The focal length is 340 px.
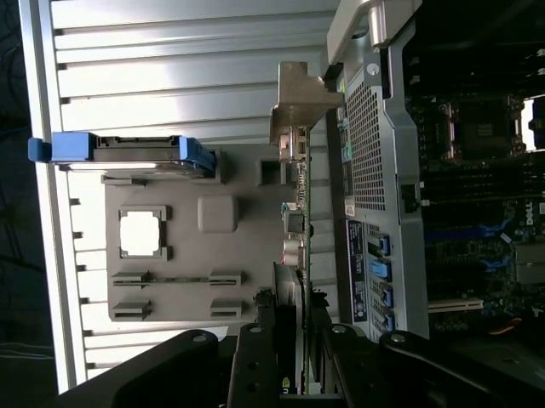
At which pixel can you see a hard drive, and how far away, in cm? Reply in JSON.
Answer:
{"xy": [129, 153], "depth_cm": 24.1}

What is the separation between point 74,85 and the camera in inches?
15.50

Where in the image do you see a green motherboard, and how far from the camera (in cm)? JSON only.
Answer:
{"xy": [476, 195], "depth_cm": 38.1}

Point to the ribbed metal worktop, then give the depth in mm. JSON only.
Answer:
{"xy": [170, 68], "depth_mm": 393}

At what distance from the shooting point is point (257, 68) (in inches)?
15.48

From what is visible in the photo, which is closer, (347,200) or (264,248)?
(347,200)

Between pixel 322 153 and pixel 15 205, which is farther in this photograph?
pixel 15 205

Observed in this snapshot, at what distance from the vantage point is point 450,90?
0.377 m

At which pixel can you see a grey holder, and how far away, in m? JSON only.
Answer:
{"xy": [191, 251], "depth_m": 0.394}

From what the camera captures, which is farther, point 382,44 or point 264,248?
point 264,248

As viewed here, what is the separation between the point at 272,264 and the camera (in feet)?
1.304

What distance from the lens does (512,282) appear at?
0.388 metres

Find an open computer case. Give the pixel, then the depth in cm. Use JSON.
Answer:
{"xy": [365, 127], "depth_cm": 29.1}

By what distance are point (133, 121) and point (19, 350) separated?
1371 mm

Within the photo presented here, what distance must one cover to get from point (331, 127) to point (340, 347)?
1.031ft

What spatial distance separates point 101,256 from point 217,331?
0.544 ft

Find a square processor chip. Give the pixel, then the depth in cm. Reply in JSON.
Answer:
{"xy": [140, 232], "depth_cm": 37.6}

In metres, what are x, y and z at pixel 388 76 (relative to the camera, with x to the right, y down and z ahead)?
(0.087, -0.098, 0.246)

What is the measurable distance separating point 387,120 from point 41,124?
0.386 m

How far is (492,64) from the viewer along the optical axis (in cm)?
37.5

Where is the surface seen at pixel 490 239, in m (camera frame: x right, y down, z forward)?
(0.254, 0.036, 0.385)

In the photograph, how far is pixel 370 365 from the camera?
0.085 metres

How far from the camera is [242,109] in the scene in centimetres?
39.5
